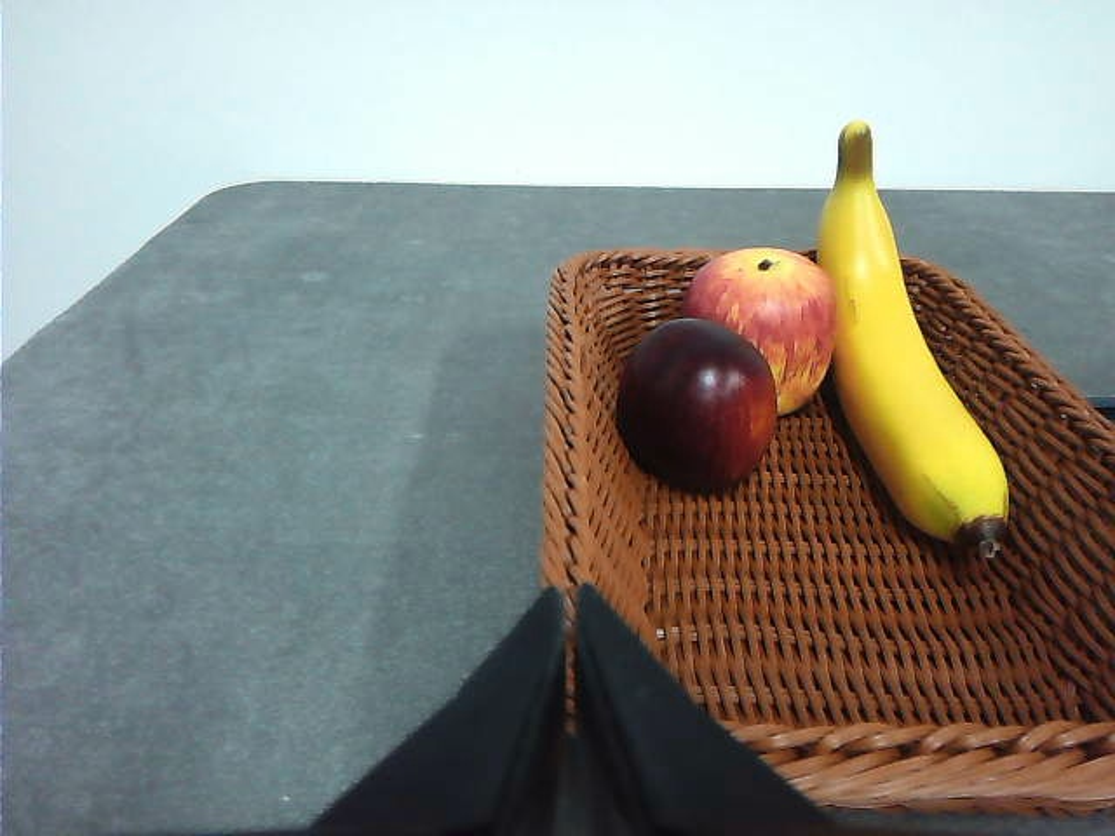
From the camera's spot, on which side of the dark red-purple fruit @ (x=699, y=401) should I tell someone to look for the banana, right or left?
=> right
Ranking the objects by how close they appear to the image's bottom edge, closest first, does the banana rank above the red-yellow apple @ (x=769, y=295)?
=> yes
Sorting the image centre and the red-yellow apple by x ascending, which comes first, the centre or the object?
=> the centre
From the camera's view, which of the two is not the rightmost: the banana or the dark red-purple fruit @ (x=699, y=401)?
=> the dark red-purple fruit
